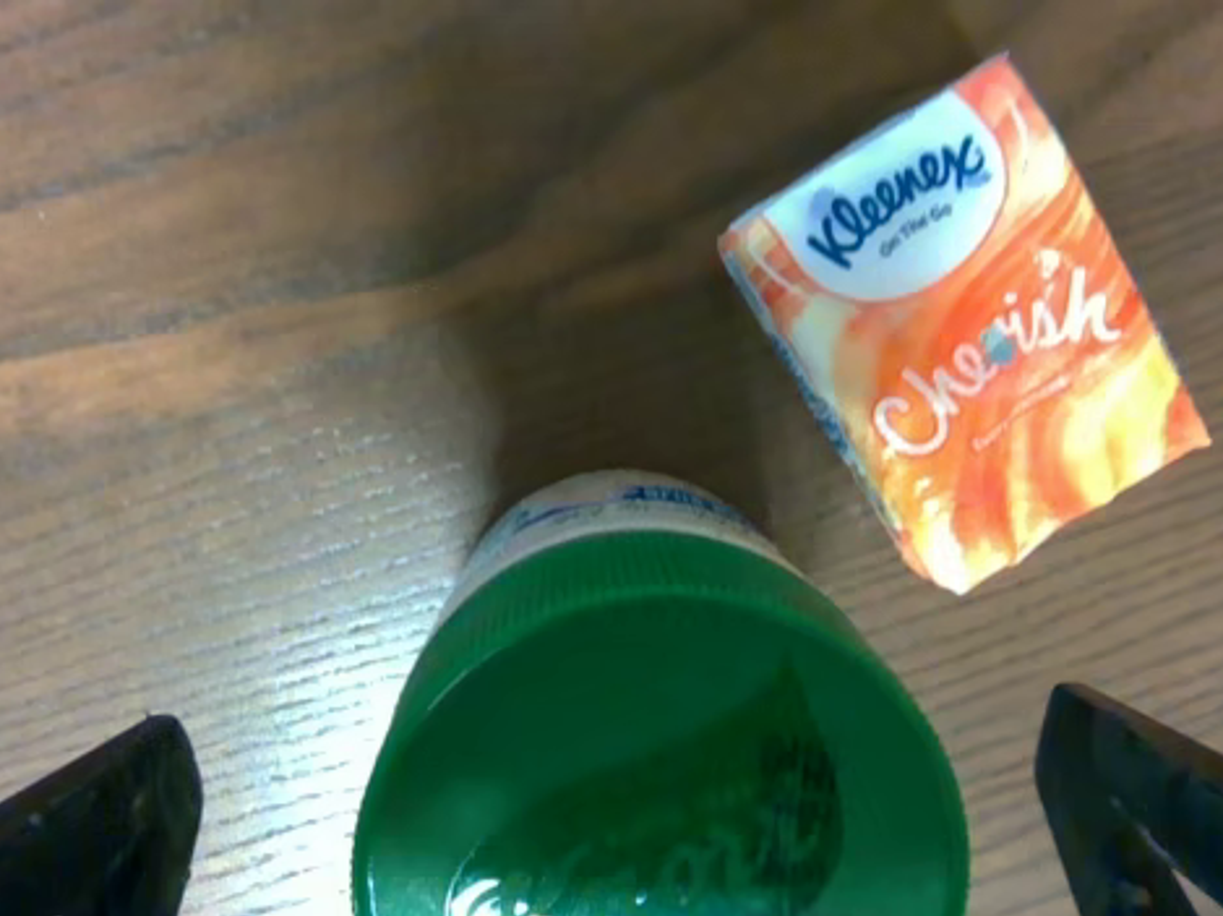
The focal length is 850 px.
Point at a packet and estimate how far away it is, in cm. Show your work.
Location: (927, 270)
Edge pixels: (856, 140), (1080, 514)
Apparent size = √((1080 - 856)² + (514 - 140)²) = 436 px
Physical size ≈ 7.2 cm
Depth = focal length · physical size / apparent size = 850 · 7.2 / 436 = 14.0 cm
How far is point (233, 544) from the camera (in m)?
0.17
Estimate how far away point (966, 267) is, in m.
0.13
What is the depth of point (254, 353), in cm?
16.4
